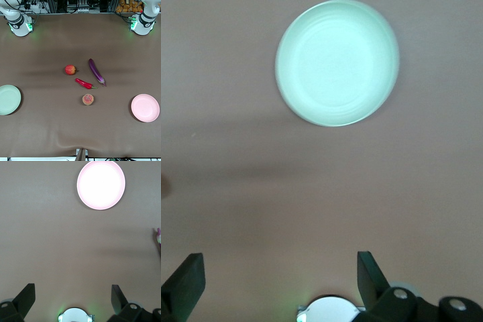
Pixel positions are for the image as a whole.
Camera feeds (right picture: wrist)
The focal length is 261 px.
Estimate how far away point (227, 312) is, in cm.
73.6
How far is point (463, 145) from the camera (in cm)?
53.4
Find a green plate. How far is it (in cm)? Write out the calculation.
Position in the image: (336, 61)
Endpoints: (275, 63), (399, 63)
Size in the image = 399 - 275 = 124 px
Physical size ≈ 23.7 cm
Depth = focal length * physical size / size in the image = 261 * 23.7 / 124 = 49.9 cm
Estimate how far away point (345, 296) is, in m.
0.681
